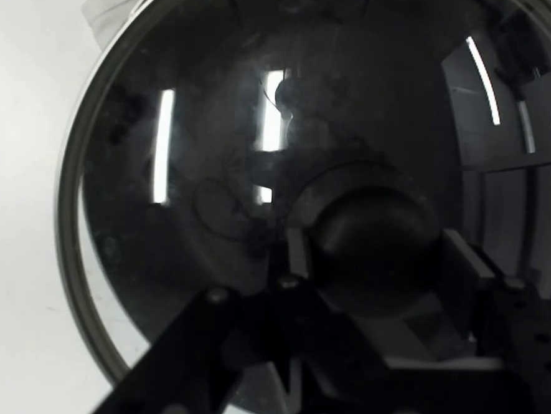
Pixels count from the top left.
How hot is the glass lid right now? I can't tell its temperature from a photo.
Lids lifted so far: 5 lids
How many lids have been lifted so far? 5 lids
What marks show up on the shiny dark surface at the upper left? Bright white streaks of reflected light
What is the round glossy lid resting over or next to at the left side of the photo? It is next to a plain white surface, which shows beyond its rim.
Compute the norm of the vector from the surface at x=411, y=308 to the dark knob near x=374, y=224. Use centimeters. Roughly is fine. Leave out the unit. 3
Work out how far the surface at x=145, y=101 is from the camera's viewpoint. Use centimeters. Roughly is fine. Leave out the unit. 19
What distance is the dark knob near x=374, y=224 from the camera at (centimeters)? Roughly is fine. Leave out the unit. 15
